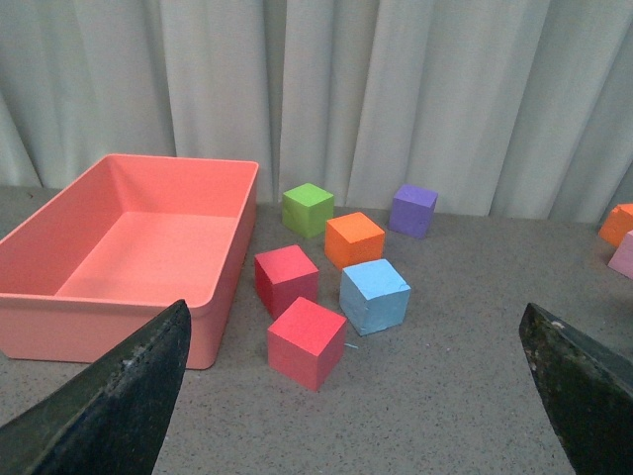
The block near 307,336 closer than 20 centimeters to the fingertips? Yes or no?
no
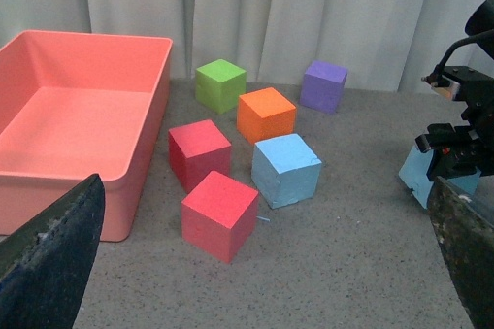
The block near 220,209 closer than 20 centimeters to the fingertips? Yes or no?
no
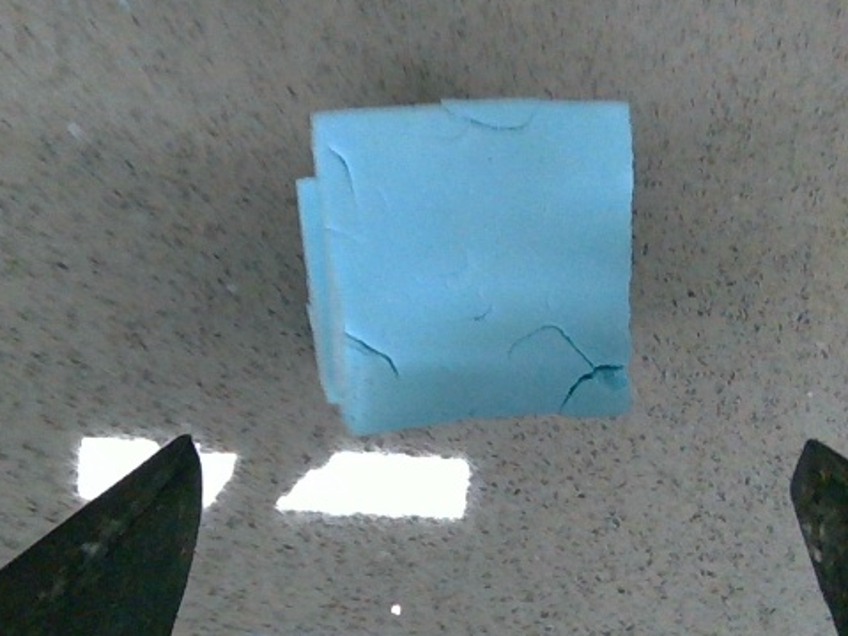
The block near 468,222 closer than 8 centimeters to the fingertips? Yes or no?
yes
